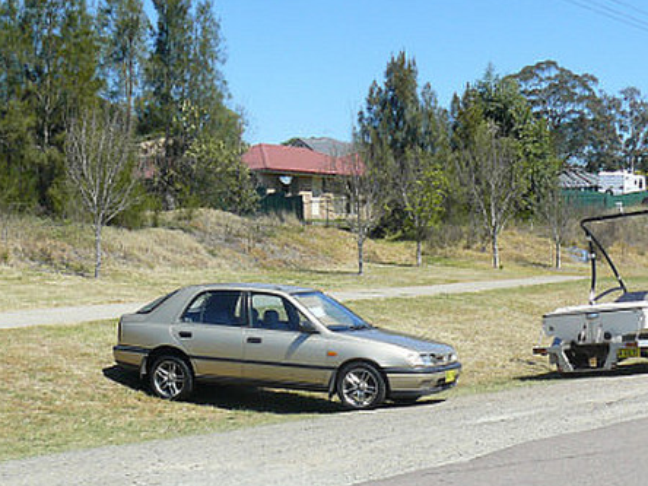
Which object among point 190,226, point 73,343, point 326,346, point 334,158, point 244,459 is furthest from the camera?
point 334,158

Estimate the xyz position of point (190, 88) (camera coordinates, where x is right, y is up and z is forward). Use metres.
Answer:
(-5.59, 6.49, 43.51)

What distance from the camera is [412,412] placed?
1277 cm

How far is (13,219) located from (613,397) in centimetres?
2252

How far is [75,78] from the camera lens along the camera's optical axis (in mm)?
35839

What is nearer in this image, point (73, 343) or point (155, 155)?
point (73, 343)

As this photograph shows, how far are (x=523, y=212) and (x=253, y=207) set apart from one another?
19.4 m

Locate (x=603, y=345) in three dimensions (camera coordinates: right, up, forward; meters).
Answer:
(4.65, -1.70, 16.99)

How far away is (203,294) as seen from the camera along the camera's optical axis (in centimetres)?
1474

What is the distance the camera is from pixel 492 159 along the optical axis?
46792 mm

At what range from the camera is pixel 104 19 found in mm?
41797

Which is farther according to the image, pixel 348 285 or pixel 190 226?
pixel 190 226

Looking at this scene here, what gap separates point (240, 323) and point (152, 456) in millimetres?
4985

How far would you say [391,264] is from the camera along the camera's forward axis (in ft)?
141

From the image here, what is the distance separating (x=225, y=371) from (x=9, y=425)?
9.91 feet

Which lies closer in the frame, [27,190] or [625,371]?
[625,371]

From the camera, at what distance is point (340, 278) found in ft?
113

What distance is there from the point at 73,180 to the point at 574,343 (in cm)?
1752

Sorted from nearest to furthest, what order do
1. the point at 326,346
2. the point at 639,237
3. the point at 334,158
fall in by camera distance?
1. the point at 326,346
2. the point at 334,158
3. the point at 639,237

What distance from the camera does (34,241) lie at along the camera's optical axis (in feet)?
100

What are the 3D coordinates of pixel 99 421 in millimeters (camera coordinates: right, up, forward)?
(-2801, -2230, 12971)

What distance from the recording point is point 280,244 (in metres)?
41.6

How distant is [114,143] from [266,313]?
16829 mm
